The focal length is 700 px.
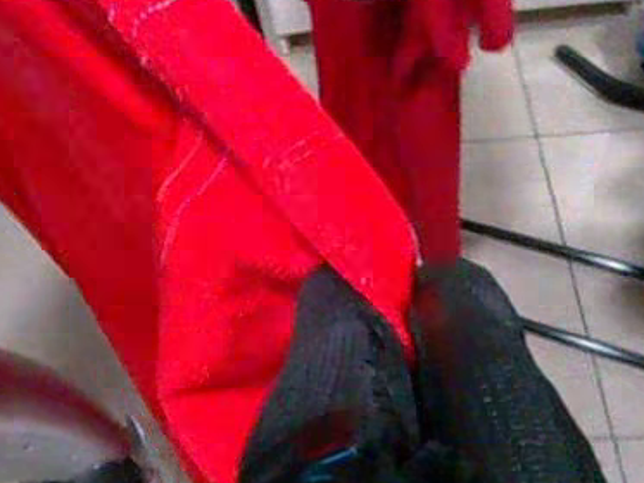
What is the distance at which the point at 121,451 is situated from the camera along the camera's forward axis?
1.844ft

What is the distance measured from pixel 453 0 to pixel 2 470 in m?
0.471

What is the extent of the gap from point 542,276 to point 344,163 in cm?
94.2

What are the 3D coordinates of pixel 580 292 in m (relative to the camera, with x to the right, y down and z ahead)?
(0.360, 0.071, 0.945)

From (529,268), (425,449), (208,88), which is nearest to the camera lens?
(425,449)

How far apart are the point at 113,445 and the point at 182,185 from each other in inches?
19.51

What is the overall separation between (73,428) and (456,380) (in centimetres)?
50.7

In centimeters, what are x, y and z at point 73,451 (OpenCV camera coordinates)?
(-18.9, 15.9, 51.9)

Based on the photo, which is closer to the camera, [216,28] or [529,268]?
[216,28]

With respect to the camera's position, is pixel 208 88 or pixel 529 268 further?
pixel 529 268

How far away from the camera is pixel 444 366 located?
2.72 inches

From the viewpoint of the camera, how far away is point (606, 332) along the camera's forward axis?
900 millimetres

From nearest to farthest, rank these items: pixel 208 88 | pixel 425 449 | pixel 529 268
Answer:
pixel 425 449
pixel 208 88
pixel 529 268

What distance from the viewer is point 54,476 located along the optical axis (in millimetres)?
521

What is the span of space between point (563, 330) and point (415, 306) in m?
0.893

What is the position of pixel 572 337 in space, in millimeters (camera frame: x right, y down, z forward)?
(324, 125, 882)

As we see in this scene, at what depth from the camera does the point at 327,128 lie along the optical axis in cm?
9.1

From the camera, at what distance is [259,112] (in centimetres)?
9.0

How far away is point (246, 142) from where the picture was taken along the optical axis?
89 mm

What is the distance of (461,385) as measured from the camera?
66 mm

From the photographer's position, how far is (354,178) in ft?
0.284
